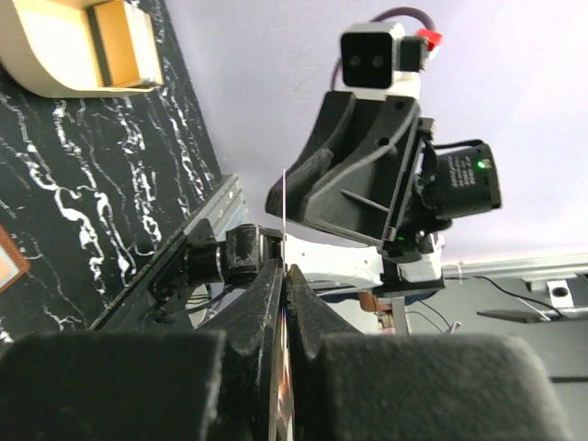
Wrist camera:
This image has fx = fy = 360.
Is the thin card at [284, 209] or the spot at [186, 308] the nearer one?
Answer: It's the thin card at [284, 209].
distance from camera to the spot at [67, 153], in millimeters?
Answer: The spot at [67, 153] sits about 361 millimeters away.
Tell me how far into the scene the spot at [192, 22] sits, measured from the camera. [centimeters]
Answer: 64.5 centimeters from the camera.
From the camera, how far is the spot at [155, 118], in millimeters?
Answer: The depth is 525 millimeters.
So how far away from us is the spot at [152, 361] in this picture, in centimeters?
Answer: Maybe 3.2 centimeters.
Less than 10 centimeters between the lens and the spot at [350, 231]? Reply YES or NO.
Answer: NO.
